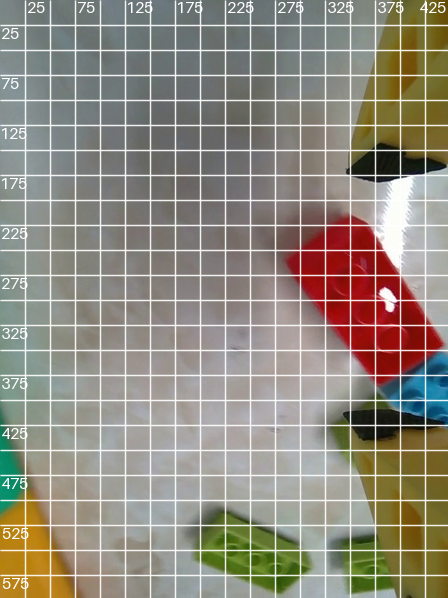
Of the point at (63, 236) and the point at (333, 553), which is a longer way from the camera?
The point at (333, 553)
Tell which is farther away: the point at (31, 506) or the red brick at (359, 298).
The point at (31, 506)
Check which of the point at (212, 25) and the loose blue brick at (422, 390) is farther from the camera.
The loose blue brick at (422, 390)
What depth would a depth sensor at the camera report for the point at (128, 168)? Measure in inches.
5.5 inches
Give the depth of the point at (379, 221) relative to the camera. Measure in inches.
5.9 inches
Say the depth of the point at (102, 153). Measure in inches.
5.4 inches
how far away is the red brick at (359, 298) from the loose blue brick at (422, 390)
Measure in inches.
2.2 inches
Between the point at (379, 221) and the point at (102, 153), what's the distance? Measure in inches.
4.4 inches
